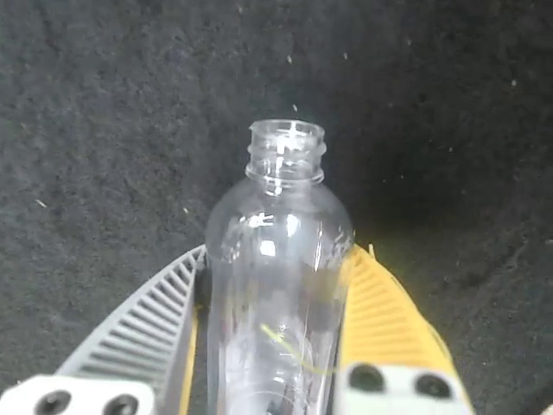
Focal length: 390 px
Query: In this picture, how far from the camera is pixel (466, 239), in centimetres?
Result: approx. 13.1 cm
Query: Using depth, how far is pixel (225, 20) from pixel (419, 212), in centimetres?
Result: approx. 8.2 cm
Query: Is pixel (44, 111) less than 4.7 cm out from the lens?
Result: no
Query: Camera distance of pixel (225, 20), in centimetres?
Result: approx. 10.3 cm
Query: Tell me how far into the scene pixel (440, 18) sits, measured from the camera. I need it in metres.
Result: approx. 0.104 m
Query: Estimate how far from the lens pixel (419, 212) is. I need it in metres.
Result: approx. 0.127 m
